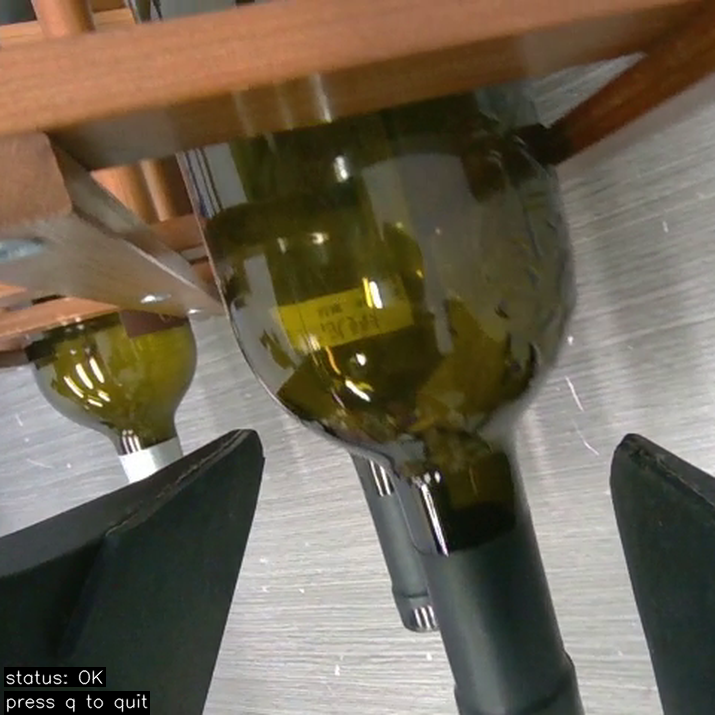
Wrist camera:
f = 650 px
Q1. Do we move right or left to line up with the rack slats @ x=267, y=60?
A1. left

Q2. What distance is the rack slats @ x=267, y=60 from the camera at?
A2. roughly 7.2 centimeters

